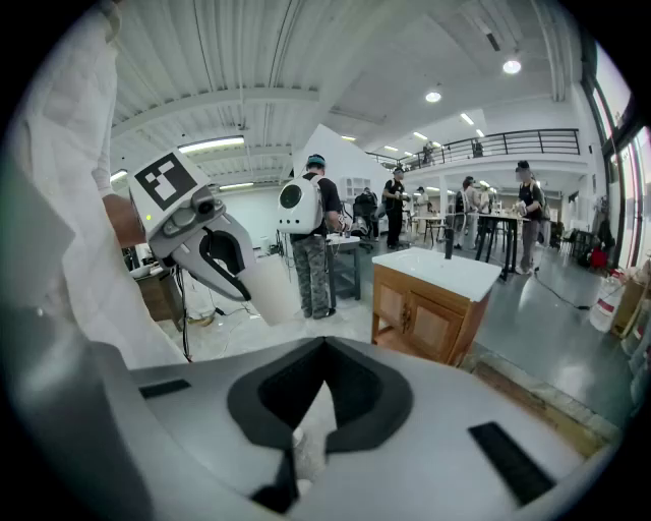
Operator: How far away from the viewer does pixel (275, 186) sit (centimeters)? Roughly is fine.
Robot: Close to 455 cm.
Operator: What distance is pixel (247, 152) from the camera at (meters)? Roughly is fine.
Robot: I'd estimate 2.60 m.
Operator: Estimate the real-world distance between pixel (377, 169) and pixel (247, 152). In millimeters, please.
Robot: About 3641 mm, straight-line.
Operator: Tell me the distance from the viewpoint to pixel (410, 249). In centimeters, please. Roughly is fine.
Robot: The camera is 99 cm from pixel (410, 249).
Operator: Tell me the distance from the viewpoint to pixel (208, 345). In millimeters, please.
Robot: Pixel (208, 345) sits about 1192 mm away.
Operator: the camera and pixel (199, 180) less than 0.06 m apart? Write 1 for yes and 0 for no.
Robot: 0
